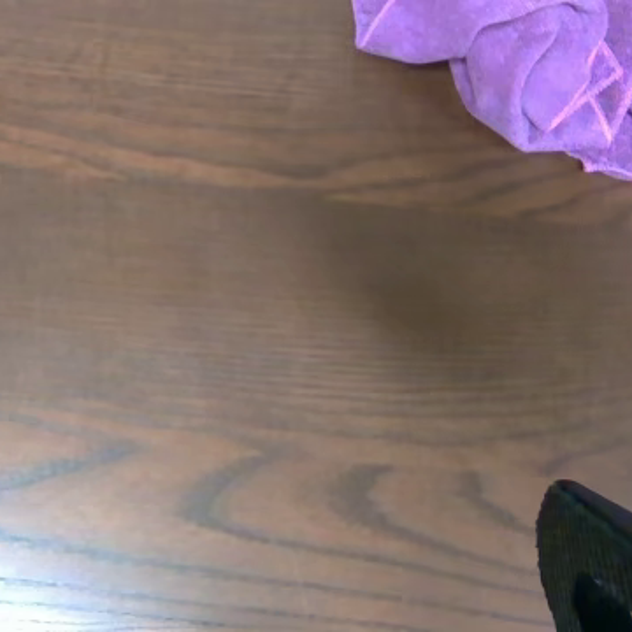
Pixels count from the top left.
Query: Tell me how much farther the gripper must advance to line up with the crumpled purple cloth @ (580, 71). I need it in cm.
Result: That'd be 35.8 cm.
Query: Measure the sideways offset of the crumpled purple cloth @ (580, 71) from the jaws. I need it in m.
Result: 0.223 m right to line up with the crumpled purple cloth @ (580, 71).
